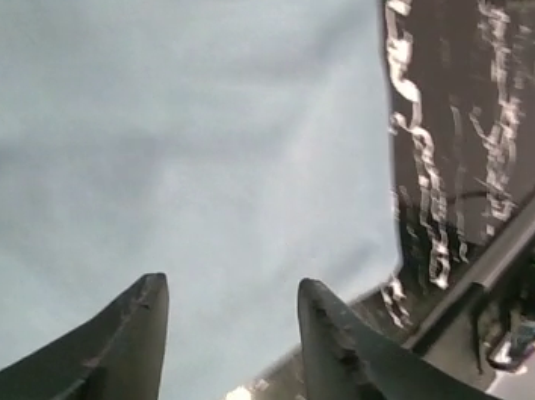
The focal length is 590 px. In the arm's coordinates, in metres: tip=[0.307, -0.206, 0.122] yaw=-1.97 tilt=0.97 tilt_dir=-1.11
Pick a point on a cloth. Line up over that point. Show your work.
Cloth: at (108, 59)
Spot straight below the gripper: (38, 224)
Error right in the picture: about 0.030 m
Error up in the picture: about 0.063 m
Picture right, in the arm's axes = (cos(yaw), sin(yaw)) = (cos(-1.97), sin(-1.97)) = (-0.389, -0.921)
Picture up, in the arm's axes = (-sin(yaw), cos(yaw)) = (0.921, -0.389)
Move = error right * picture right + error up * picture up = 0.030 * (-0.389, -0.921) + 0.063 * (0.921, -0.389) = (0.046, -0.052) m
New position = tip + move = (0.307, -0.206) + (0.046, -0.052) = (0.353, -0.258) m
Length of the move = sqrt(0.046^2 + (-0.052)^2) = 0.069 m
Lined up before the move (within 0.02 m)? 0.069 >= 0.02, so no
